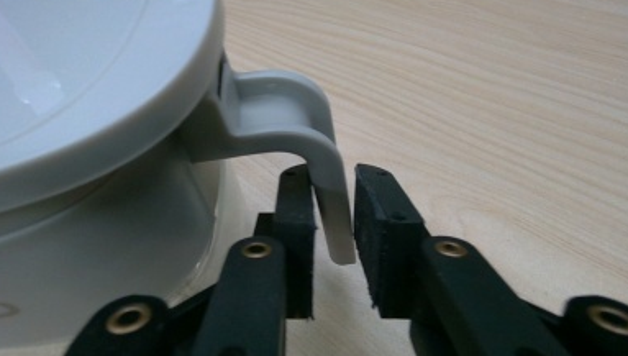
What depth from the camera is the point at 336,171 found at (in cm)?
9.2

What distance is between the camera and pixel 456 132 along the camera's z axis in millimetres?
194

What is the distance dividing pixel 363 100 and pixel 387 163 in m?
0.05

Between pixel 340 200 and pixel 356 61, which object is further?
pixel 356 61

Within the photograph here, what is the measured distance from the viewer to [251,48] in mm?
261

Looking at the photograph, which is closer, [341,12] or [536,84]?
[536,84]

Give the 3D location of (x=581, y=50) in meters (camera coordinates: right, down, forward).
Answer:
(0.173, -0.083, 0.234)

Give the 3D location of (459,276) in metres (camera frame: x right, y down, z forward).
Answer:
(0.025, 0.017, 0.063)

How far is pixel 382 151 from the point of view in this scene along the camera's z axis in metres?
0.19

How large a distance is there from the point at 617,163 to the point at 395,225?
6.50 inches

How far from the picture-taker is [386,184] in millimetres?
91

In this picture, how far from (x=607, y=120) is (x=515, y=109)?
4.5 centimetres

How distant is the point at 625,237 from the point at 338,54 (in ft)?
0.60

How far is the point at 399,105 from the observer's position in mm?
210

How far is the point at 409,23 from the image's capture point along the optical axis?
0.27m

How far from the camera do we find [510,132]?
0.19m

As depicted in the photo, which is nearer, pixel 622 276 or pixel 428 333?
pixel 428 333

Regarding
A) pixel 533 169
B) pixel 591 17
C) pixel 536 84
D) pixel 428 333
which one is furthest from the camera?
pixel 591 17

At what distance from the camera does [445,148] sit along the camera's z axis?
0.616 ft

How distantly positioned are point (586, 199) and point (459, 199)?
55 millimetres

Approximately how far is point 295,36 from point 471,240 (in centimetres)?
19.2

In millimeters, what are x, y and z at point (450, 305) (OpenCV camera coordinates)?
(22, 21, 59)

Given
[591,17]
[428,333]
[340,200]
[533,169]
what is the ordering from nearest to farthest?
1. [428,333]
2. [340,200]
3. [533,169]
4. [591,17]
